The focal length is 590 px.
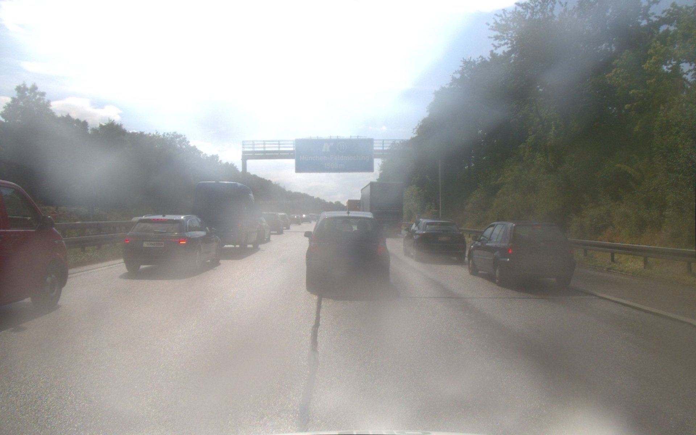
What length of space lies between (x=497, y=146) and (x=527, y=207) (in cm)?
2915

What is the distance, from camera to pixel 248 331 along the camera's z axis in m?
7.73

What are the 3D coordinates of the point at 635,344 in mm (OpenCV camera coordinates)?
(3432, 1521, 7139)

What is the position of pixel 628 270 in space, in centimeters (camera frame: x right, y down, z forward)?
(791, 156, 1686)

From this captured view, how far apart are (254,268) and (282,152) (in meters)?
43.7

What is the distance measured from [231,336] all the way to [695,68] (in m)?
19.8

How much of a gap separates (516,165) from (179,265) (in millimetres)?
41295

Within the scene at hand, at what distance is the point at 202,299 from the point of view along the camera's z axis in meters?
10.5

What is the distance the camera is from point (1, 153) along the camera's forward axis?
230 ft

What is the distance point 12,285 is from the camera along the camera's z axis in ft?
26.2

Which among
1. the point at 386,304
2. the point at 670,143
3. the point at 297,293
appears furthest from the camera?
the point at 670,143

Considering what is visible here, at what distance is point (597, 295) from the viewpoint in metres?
11.4

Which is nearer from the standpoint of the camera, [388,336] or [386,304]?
[388,336]

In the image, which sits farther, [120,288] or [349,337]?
[120,288]

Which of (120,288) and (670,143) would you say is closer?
(120,288)

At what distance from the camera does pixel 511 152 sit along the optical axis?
66.4m

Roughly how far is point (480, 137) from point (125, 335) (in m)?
60.5

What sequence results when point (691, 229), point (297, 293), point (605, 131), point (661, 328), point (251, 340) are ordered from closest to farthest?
point (251, 340)
point (661, 328)
point (297, 293)
point (691, 229)
point (605, 131)

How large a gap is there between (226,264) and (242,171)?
4292 cm

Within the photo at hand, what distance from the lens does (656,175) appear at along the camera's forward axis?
2487cm

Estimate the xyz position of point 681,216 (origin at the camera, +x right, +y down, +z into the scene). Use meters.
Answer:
(11.38, 0.07, 20.33)

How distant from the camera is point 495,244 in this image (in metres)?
12.6

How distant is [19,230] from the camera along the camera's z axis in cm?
815
